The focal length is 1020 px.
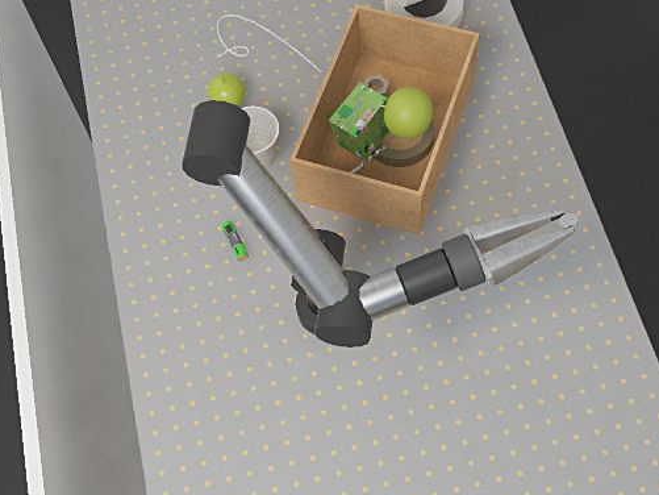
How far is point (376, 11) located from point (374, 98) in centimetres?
16.5

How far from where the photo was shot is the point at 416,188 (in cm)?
159.0

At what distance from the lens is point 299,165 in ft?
4.899

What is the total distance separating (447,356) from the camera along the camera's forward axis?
1.467 metres

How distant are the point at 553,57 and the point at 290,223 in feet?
5.774

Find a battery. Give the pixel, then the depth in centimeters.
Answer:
(234,240), 155.2 centimeters

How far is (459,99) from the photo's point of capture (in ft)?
5.129

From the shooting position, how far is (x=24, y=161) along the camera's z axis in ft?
5.384

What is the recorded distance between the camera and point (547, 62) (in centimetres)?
270.2

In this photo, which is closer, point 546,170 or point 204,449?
point 204,449

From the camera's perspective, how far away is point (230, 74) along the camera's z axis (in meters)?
1.651

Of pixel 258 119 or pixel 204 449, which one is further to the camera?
pixel 258 119

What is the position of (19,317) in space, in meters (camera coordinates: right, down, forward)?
(-0.432, 0.098, 1.415)

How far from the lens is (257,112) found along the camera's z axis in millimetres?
1596

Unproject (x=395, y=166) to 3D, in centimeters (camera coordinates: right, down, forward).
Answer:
(10.3, -12.7, 160.9)

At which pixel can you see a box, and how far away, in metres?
(361, 121), 1.518 metres

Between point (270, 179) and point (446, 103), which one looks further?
point (446, 103)

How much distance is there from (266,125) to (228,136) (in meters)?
0.520

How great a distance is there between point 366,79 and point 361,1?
7.17 inches
